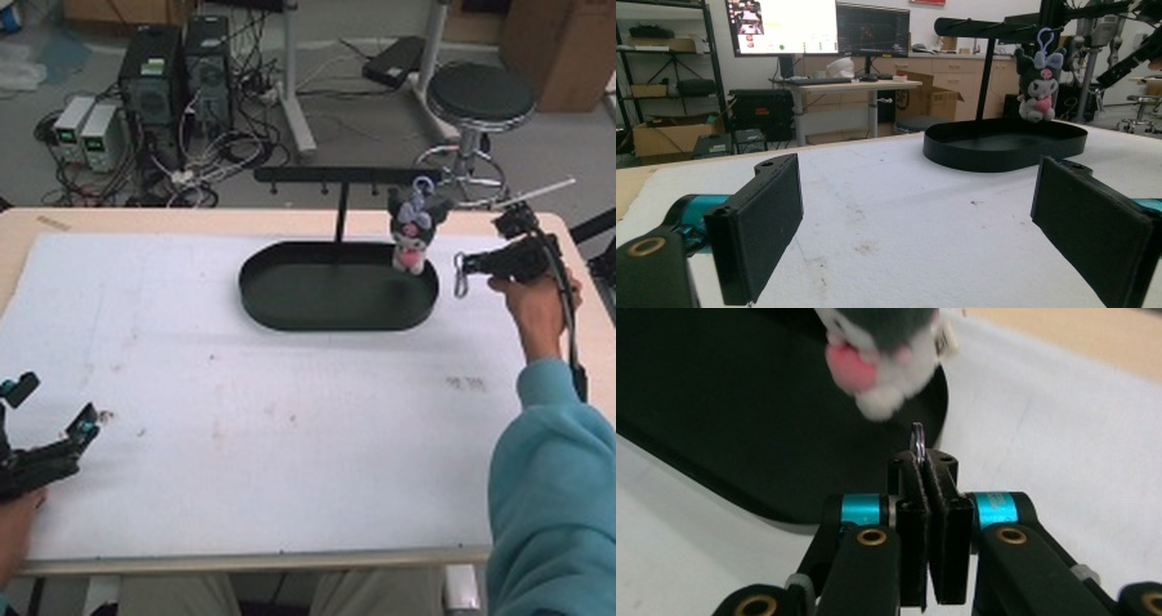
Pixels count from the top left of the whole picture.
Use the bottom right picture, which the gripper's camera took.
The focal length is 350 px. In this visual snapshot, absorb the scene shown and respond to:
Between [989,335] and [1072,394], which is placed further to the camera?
[989,335]

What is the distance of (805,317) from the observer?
0.883ft

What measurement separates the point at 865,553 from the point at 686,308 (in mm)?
309

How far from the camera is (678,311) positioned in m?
0.28

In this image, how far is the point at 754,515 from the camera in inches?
8.44

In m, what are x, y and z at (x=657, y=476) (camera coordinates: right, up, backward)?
(-0.154, -0.010, -0.229)

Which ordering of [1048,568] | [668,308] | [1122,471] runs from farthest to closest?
[668,308], [1122,471], [1048,568]

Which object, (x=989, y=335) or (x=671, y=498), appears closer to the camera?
(x=671, y=498)

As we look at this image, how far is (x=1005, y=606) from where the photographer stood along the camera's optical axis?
6.1 cm

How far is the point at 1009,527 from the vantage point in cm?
7.4

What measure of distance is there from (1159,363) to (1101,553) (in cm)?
16.7

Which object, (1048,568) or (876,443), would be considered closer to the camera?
(1048,568)

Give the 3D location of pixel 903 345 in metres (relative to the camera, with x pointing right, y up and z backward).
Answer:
(0.006, 0.049, -0.150)

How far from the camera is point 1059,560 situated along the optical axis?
0.06m

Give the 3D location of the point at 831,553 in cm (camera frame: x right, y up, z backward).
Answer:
(-1.3, -2.1, -7.8)

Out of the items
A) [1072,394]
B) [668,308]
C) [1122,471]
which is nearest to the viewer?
[1122,471]

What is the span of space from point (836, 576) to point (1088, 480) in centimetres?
20.1

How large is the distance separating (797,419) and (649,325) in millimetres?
162

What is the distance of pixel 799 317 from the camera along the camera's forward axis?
0.27 m

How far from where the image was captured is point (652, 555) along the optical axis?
0.21m

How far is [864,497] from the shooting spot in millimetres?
90

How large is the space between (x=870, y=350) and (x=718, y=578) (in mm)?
155

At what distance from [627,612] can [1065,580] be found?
23.4 cm
